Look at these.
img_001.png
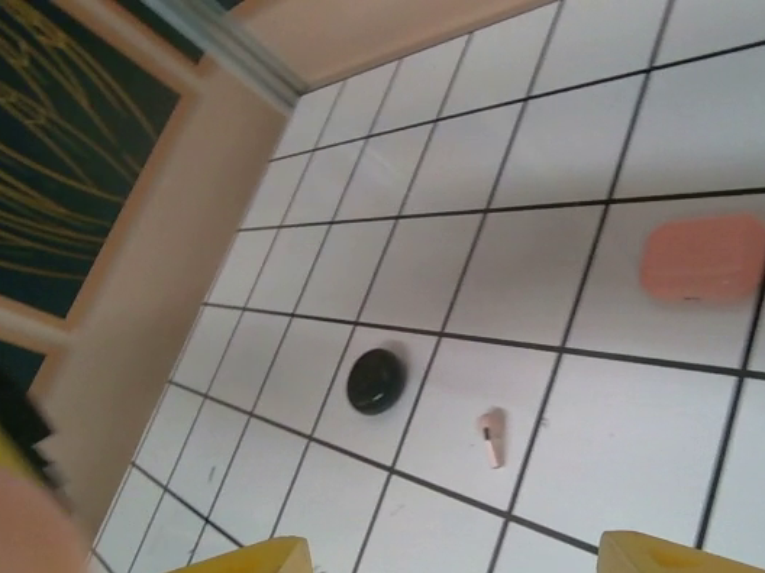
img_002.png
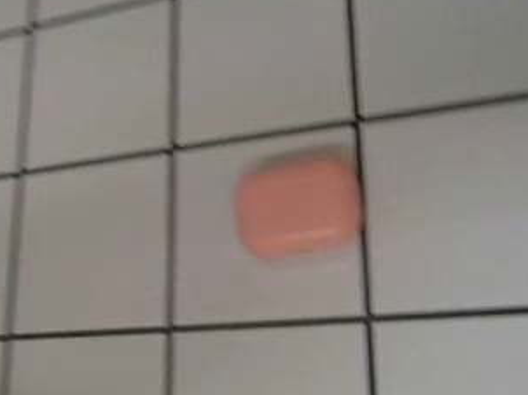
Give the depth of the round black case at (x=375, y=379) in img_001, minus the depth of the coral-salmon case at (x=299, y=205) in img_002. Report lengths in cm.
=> 8.0 cm
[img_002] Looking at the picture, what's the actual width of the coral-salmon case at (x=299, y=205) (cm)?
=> 5.9 cm
